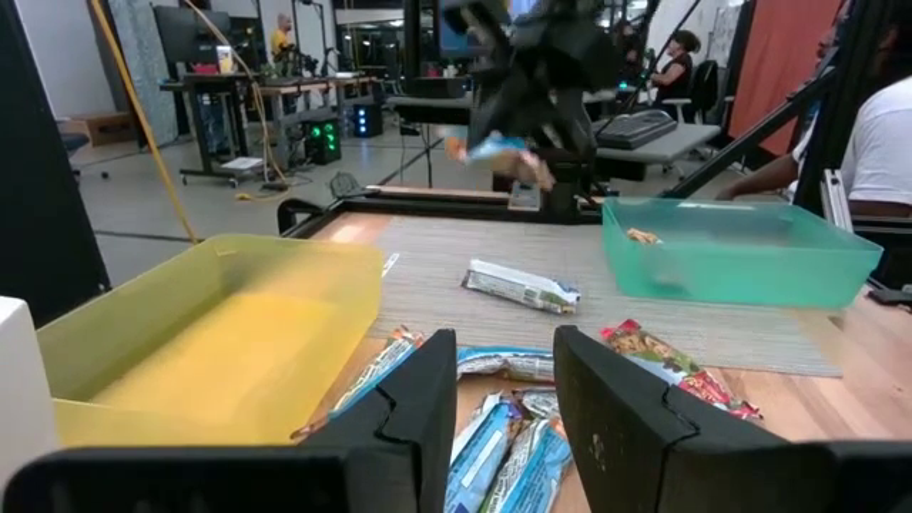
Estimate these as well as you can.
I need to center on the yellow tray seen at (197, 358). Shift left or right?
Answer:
left
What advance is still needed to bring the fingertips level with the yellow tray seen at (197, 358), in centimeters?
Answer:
roughly 24.6 cm
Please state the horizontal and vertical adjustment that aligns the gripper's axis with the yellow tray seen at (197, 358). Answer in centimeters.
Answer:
left: 23.8 cm, then down: 15.9 cm
